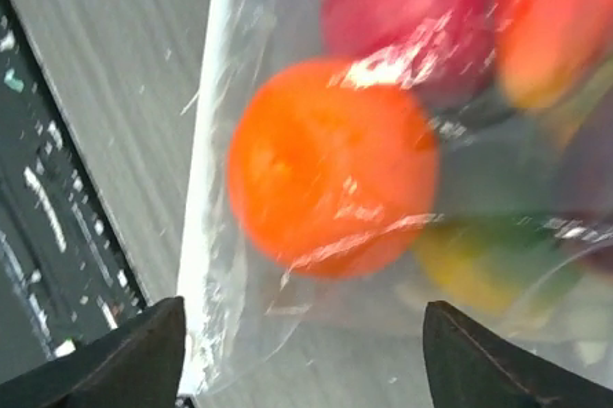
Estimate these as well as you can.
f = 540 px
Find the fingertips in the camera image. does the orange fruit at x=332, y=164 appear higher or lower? Higher.
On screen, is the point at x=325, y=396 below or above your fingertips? Below.
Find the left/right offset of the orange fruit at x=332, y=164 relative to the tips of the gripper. Right 1.0 cm.
